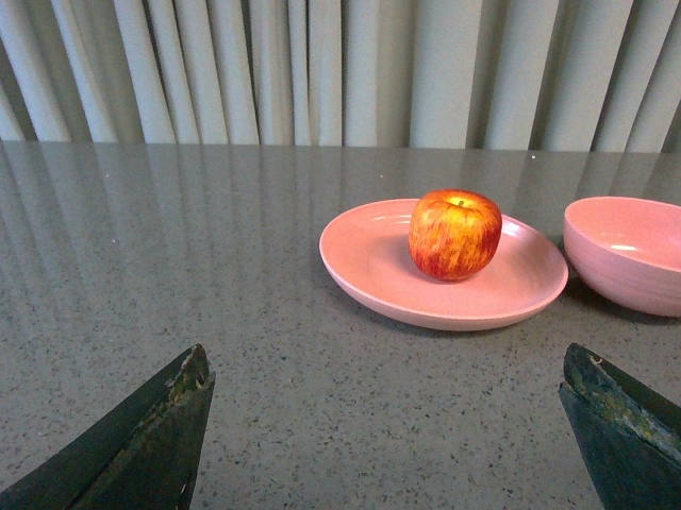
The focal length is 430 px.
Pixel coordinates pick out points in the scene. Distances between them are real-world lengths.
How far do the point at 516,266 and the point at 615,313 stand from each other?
79mm

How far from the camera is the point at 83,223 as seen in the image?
17.11 inches

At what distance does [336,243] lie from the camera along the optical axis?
14.03 inches

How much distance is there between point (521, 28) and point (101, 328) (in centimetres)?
67.4

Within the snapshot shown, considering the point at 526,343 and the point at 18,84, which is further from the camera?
the point at 18,84

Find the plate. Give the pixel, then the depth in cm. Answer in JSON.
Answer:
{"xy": [367, 256], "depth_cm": 36.9}

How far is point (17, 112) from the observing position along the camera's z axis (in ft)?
2.287

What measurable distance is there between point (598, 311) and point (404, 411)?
0.609ft

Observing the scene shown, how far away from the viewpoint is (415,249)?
326mm

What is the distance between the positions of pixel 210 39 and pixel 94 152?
0.250m

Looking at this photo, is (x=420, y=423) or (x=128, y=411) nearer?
(x=128, y=411)

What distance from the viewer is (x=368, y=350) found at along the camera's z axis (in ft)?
0.900

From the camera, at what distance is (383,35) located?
0.634 metres

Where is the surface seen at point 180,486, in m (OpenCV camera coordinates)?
(-0.032, 0.046, 0.085)

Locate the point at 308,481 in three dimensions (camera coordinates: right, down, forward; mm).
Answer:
(-15, 102, 195)

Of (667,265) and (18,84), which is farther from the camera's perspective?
(18,84)

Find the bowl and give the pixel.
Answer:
(628, 256)

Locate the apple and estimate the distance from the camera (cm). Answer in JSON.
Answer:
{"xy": [454, 235], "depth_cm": 30.0}

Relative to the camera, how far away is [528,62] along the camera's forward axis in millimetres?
644

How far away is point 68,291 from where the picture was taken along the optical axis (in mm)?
327
